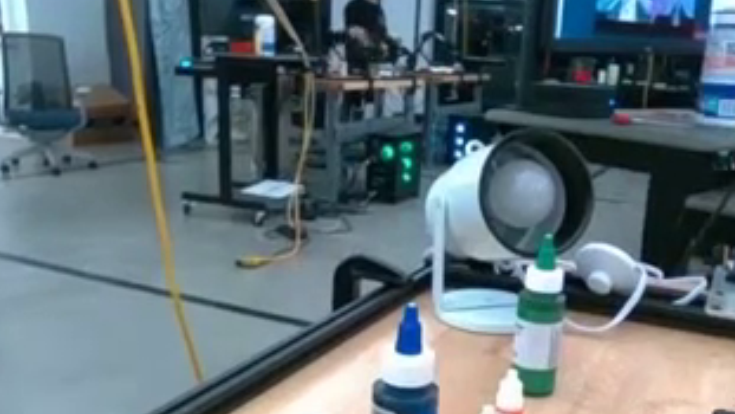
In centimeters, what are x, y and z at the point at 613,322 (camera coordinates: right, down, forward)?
(22.2, 10.4, 66.6)

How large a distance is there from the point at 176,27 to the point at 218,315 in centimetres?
258.6

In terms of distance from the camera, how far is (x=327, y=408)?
1.736ft

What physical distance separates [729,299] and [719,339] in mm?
77

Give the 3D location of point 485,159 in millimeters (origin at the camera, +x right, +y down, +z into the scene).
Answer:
(96, -37, 620)

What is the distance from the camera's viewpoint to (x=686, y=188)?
997mm

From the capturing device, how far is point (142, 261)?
3.200 metres

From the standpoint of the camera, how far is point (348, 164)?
3801 mm

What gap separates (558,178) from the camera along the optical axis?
2.076 ft

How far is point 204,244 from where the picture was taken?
3.484 m

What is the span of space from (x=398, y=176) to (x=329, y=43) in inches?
29.35

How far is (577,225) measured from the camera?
630mm

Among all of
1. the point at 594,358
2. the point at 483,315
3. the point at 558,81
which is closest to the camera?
the point at 594,358

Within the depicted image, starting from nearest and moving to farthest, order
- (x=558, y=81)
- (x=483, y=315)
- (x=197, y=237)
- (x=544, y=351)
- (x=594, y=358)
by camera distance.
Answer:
(x=544, y=351) → (x=594, y=358) → (x=483, y=315) → (x=558, y=81) → (x=197, y=237)

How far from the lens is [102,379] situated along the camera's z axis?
7.089 ft

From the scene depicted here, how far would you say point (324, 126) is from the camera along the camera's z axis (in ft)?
12.007

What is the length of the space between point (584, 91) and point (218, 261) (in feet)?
7.639

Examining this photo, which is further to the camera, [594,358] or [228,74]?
[228,74]

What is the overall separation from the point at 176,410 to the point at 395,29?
14.713 feet

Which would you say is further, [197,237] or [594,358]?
[197,237]

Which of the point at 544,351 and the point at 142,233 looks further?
the point at 142,233

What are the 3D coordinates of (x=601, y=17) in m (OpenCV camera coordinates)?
(0.365, -0.292, 1.196)

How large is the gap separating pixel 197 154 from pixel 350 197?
4.606 ft
